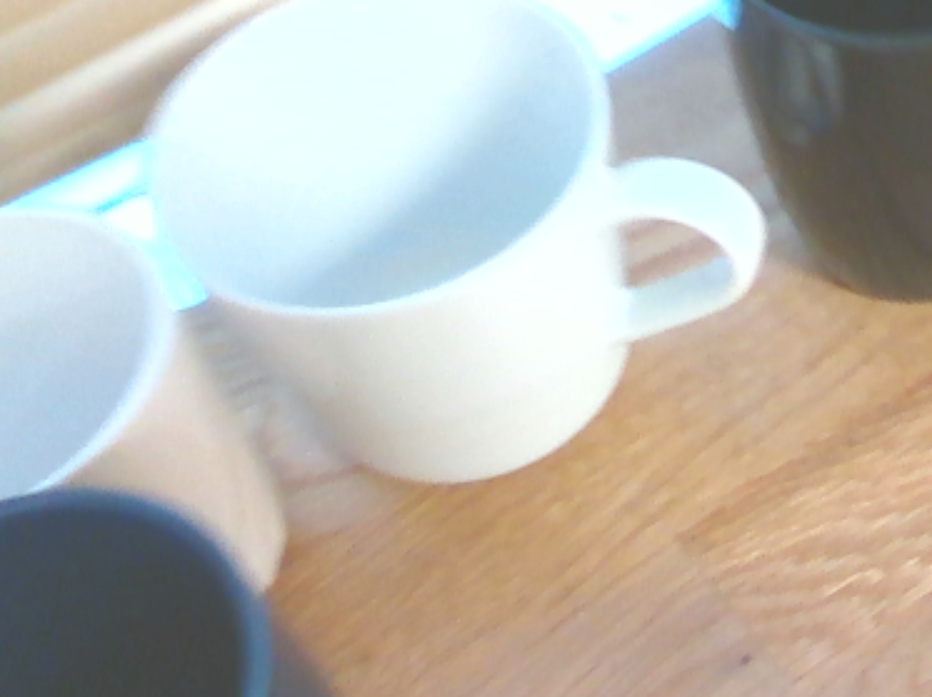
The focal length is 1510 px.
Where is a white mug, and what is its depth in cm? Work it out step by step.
Location: (386, 183)
Edges: (276, 8), (608, 394)
Apparent size = sqrt((608 - 276)^2 + (394 - 8)^2) = 509 px
Real size ≈ 11.8 cm
Distance from the camera = focal length * real size / apparent size = 1510 * 11.8 / 509 = 35.0 cm
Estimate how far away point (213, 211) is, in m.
0.342
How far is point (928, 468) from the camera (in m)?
0.348
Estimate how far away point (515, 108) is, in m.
0.362
